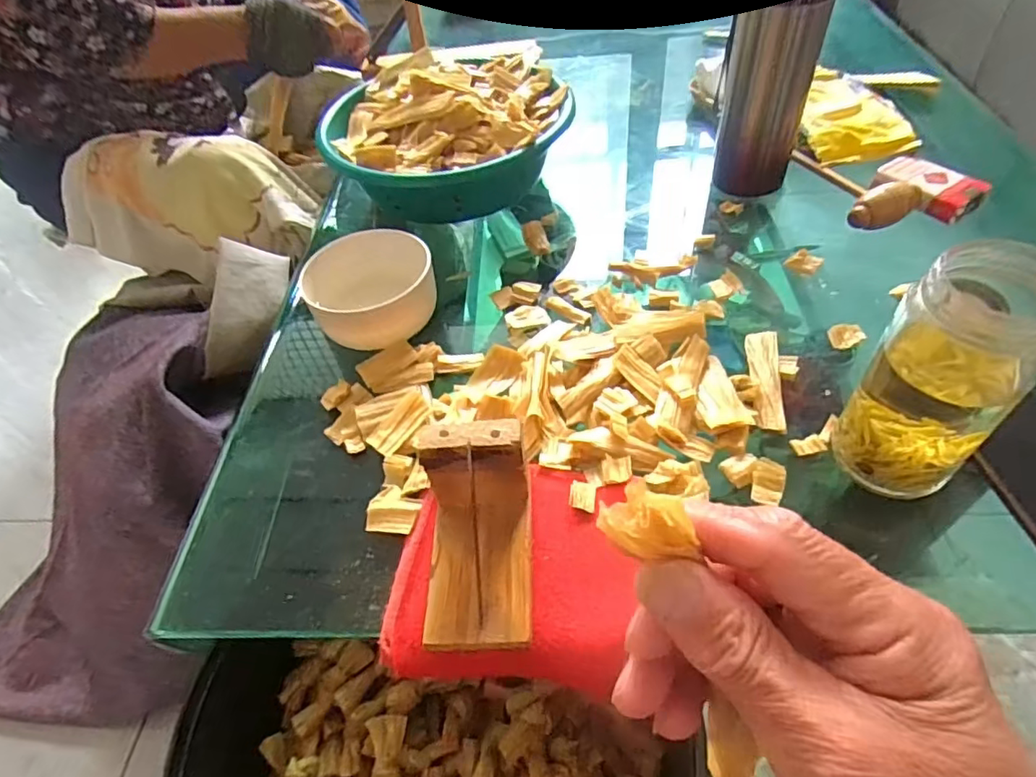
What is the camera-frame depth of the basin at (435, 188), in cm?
62.6
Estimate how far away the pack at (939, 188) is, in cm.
54.2
